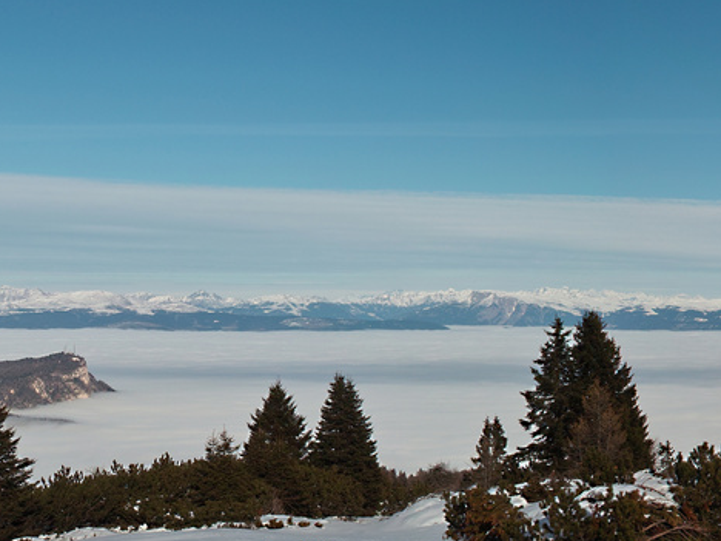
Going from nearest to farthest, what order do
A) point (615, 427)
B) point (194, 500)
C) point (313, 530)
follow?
point (313, 530) → point (194, 500) → point (615, 427)

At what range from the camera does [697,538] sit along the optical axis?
1163cm

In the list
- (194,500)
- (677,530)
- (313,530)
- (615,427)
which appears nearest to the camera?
(677,530)

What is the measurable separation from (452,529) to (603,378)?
31.7m

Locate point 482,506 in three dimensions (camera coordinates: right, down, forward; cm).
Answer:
(148, 296, 1221)

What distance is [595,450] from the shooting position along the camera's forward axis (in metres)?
25.4

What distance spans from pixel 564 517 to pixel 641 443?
29794mm

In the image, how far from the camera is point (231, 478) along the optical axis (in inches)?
1346

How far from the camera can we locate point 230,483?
34.1 metres

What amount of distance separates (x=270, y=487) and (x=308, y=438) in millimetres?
23019

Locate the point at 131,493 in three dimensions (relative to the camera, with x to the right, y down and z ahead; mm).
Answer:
(-7526, 7357, 30451)

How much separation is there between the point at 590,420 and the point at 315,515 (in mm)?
12800

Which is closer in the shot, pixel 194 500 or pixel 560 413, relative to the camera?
pixel 194 500

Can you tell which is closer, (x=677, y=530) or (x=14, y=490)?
(x=677, y=530)

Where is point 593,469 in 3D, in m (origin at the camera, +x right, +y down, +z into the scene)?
(5.04, 4.43, 21.94)

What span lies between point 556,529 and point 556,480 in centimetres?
87

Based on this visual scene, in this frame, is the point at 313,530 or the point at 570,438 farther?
the point at 570,438

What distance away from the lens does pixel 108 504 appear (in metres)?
29.6

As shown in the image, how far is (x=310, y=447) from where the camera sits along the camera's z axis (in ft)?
179

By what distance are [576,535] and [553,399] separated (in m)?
32.4

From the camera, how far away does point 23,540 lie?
25479 millimetres

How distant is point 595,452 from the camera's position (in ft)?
79.8

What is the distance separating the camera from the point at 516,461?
43.6 metres
